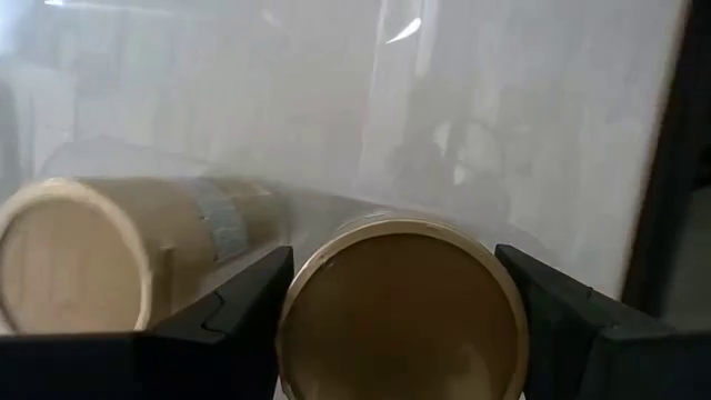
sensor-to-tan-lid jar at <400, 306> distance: 8.0 centimeters
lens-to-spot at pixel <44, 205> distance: 10.6 centimeters
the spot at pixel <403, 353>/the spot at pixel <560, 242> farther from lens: the spot at pixel <560, 242>
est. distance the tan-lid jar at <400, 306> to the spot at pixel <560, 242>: 15.9 centimeters
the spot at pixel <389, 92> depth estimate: 20.4 centimeters
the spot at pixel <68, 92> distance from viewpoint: 22.8 centimeters
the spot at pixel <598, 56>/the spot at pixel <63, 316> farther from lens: the spot at pixel <598, 56>
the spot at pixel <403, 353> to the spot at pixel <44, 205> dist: 11.1 centimeters
